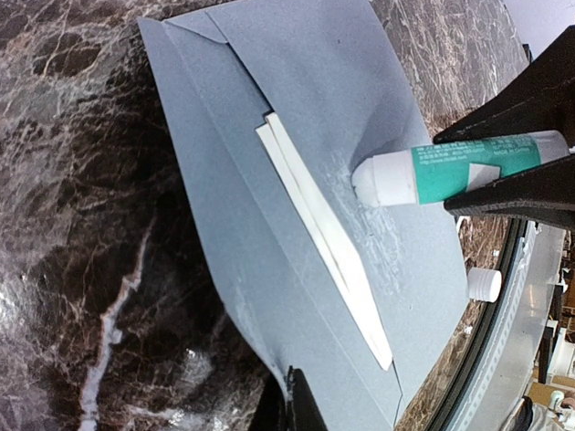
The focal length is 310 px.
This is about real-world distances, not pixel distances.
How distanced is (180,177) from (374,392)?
5.39 inches

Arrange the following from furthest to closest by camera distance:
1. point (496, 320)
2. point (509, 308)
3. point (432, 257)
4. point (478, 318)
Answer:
point (509, 308), point (496, 320), point (478, 318), point (432, 257)

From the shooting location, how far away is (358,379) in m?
0.130

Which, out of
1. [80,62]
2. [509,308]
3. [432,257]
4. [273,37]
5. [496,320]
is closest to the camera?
[80,62]

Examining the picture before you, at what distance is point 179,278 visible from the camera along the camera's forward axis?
87 mm

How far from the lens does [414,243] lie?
5.90 inches

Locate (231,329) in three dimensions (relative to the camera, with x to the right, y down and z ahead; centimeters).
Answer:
(-1.8, 3.7, 9.7)

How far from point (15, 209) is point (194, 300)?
0.059 metres

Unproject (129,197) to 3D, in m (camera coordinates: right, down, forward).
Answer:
(-0.043, -0.005, 0.078)

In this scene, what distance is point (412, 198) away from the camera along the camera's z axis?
0.114 m

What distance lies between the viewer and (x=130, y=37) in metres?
0.074

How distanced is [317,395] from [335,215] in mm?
75

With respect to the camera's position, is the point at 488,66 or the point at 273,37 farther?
the point at 488,66

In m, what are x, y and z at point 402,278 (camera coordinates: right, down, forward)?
(0.056, 0.031, 0.145)

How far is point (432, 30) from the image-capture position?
172 mm

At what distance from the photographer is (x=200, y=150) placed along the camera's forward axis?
0.286ft

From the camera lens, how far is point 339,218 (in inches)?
4.69

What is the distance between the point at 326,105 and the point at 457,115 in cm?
12.8

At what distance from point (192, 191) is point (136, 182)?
0.053 feet

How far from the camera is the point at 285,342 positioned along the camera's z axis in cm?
10.5

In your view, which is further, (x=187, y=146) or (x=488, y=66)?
(x=488, y=66)

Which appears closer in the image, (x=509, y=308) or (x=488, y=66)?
(x=488, y=66)

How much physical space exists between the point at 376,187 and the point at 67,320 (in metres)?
0.114
